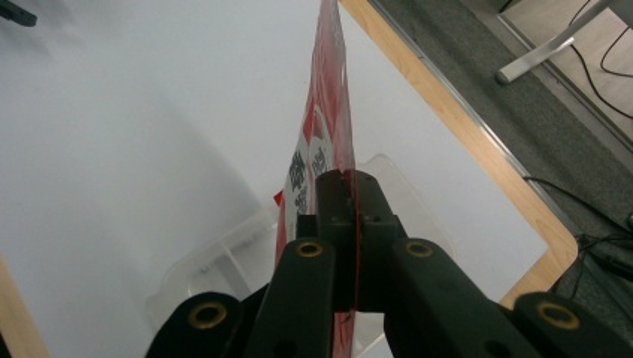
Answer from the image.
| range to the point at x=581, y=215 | 1.213 meters |
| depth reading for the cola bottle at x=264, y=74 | not in this picture |
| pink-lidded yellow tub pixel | not visible |
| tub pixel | x=226, y=261 |
